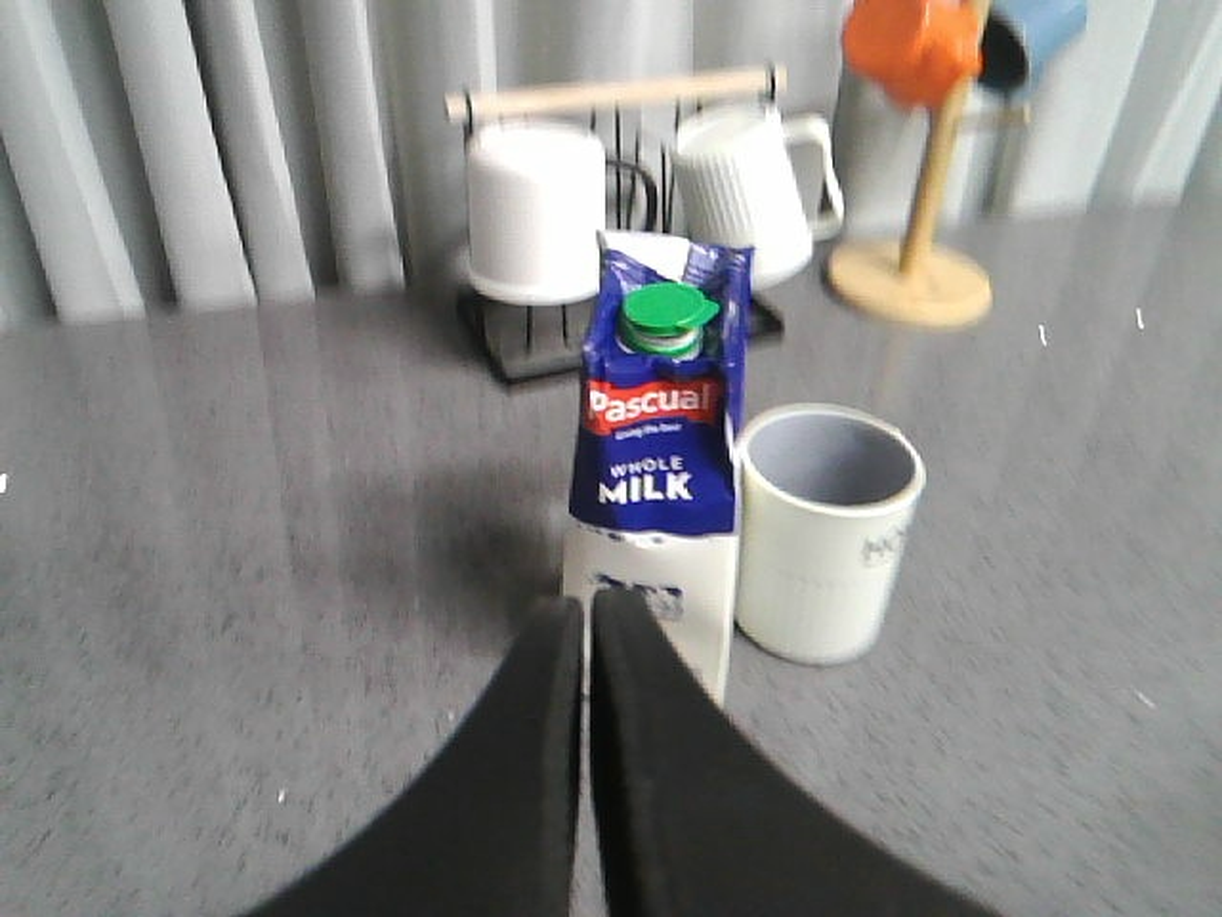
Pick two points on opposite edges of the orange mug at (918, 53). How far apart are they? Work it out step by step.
Physical span: about 9.1 cm
Edge pixels: (846, 53), (980, 53)
Apparent span = 980 - 846 = 134 px
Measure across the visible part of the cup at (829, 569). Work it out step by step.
Physical span: about 12.4 cm
Edge pixels: (827, 664), (833, 406)
Apparent span = sqrt((833 - 827)^2 + (664 - 406)^2) = 258 px
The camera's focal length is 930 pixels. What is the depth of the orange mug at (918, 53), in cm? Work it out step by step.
Distance = focal length * physical span / apparent span = 930 * 9.1 / 134 = 63.2 cm
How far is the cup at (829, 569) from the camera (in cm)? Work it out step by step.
Distance = focal length * physical span / apparent span = 930 * 12.4 / 258 = 44.7 cm
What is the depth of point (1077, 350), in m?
0.688
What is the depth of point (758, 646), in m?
0.459
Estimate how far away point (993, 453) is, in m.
0.585
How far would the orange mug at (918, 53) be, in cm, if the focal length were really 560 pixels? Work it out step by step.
Distance = focal length * physical span / apparent span = 560 * 9.1 / 134 = 38.0 cm
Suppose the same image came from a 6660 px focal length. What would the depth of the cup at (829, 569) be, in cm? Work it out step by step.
Distance = focal length * physical span / apparent span = 6660 * 12.4 / 258 = 320.1 cm
